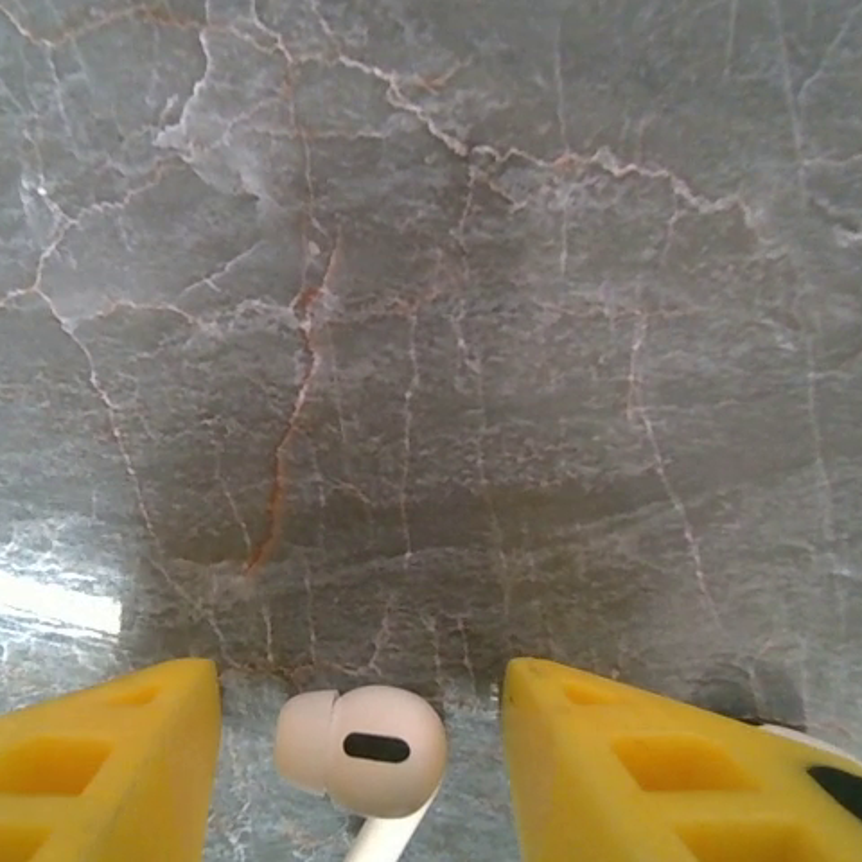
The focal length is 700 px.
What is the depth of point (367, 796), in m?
0.084
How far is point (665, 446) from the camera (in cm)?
8.4
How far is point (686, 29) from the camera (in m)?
0.073
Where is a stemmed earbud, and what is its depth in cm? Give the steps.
Position in the image: (361, 744)
Edge pixels: (279, 774), (444, 774)
Size in the image = 444 - 279 = 165 px
Real size ≈ 2.1 cm
Distance = focal length × real size / size in the image = 700 × 2.1 / 165 = 8.9 cm
